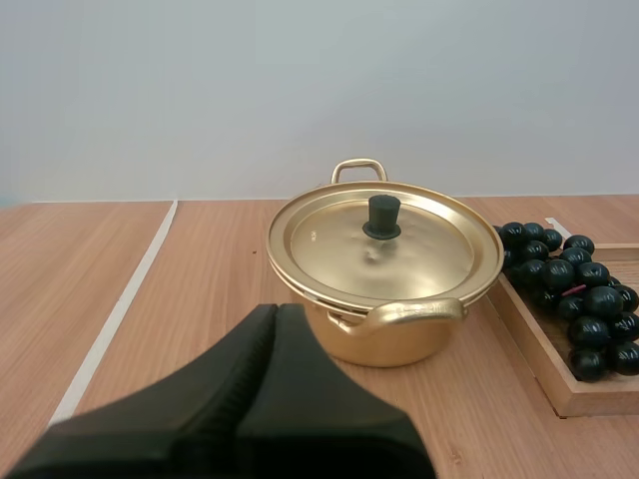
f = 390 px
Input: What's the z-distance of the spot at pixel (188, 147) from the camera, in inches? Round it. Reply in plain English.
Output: The spot at pixel (188, 147) is at a depth of 18 in.
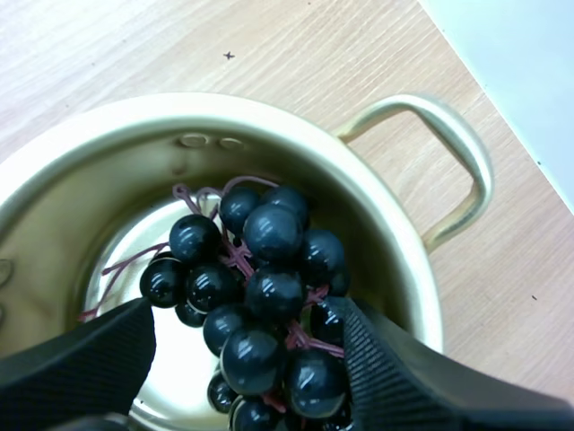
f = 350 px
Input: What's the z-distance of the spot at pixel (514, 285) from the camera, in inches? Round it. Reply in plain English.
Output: The spot at pixel (514, 285) is at a depth of 8 in.
